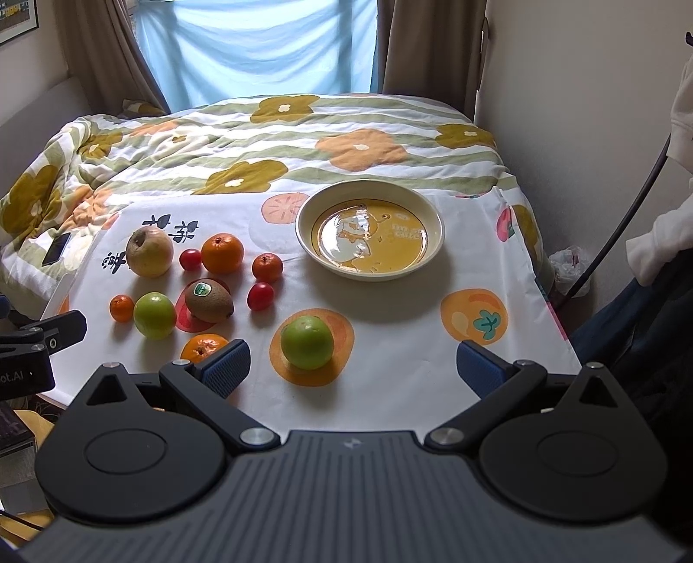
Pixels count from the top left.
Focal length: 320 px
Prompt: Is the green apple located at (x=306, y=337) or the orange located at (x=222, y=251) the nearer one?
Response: It's the green apple.

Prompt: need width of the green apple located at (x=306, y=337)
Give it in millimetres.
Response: Around 52 millimetres, I'd say.

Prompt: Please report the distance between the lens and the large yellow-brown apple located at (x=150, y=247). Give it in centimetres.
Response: That's 36.5 centimetres.

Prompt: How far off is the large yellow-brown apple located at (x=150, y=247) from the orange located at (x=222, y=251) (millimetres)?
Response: 103 millimetres or so.

